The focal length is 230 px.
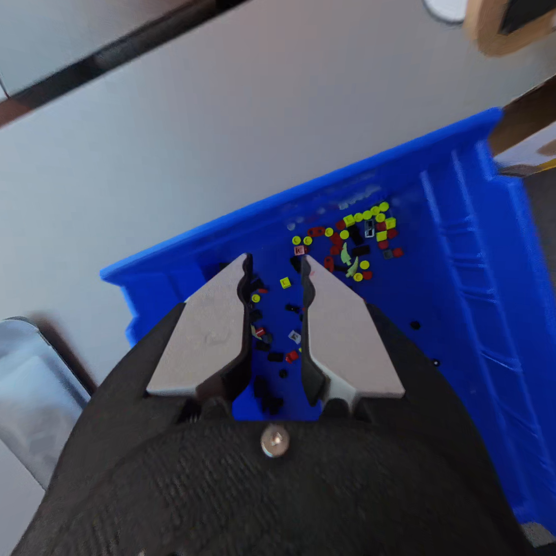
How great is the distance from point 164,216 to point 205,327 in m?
0.179

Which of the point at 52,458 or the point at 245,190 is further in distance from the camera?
the point at 52,458

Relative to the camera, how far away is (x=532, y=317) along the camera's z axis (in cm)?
12.5

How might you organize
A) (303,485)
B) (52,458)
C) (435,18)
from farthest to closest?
(52,458) → (435,18) → (303,485)

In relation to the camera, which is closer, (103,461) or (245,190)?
(103,461)

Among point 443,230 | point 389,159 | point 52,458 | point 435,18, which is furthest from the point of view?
point 52,458

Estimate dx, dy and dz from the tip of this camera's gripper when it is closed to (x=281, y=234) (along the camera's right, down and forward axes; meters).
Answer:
(0.003, -0.023, 0.052)

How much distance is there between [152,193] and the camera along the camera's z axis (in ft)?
0.719

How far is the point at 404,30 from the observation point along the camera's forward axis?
0.195 meters

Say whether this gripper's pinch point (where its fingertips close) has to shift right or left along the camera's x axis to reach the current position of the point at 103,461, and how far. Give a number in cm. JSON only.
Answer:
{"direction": "left", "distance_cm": 3.7}

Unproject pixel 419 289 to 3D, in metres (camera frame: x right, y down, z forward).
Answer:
(0.130, 0.010, 0.213)

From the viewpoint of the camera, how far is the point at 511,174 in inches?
4.92

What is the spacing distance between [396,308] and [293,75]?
0.228 meters

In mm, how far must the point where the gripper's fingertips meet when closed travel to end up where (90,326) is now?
217

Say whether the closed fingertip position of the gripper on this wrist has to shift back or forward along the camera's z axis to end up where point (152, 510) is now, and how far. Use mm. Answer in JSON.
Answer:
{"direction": "back", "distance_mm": 111}

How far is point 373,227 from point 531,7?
137 millimetres

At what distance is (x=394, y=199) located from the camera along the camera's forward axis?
199 millimetres

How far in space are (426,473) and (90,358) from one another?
0.980 ft

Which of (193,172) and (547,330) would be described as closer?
(547,330)

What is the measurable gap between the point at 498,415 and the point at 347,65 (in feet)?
1.003

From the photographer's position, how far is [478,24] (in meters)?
0.124

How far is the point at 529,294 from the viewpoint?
0.401ft

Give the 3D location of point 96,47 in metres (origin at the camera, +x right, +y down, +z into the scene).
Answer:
(-0.160, -0.203, 0.206)

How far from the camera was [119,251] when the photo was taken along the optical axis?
22.7 centimetres

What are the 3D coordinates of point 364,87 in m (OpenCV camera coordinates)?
(0.075, -0.165, 0.201)

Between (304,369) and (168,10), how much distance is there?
305 millimetres

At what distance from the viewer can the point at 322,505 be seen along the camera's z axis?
0.136ft
